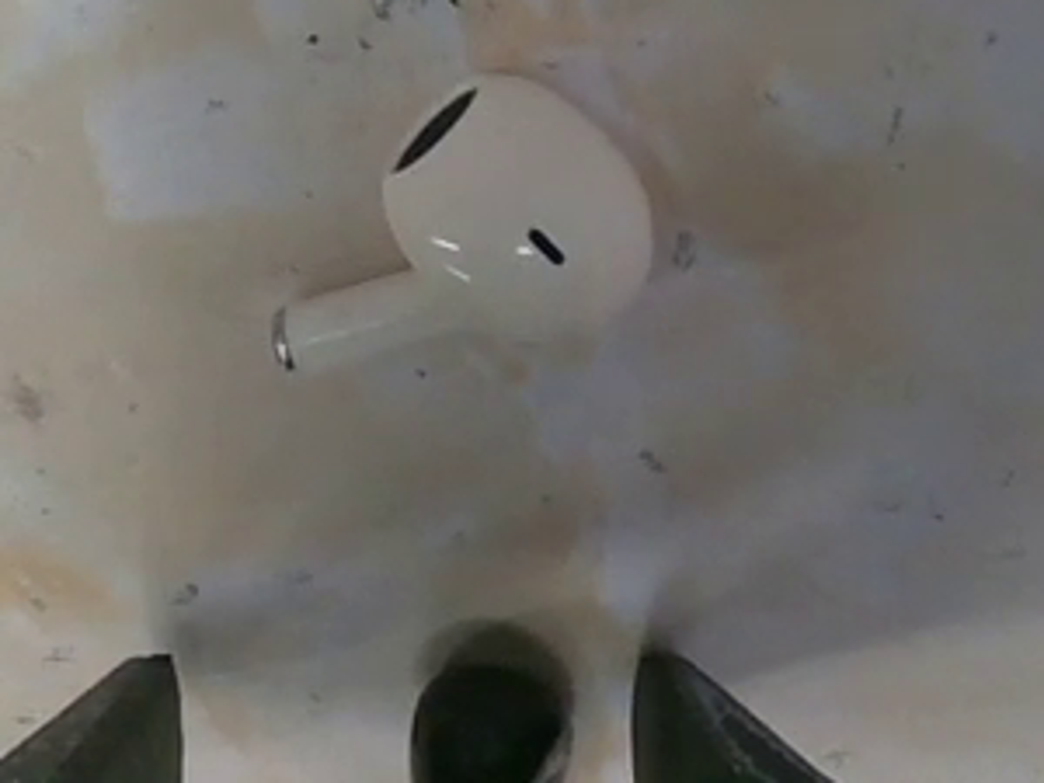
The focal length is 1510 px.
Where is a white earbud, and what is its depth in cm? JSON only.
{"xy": [513, 186], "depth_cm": 9.5}
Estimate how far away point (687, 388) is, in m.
0.120
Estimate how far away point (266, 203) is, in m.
0.110
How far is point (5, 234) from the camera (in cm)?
11.4
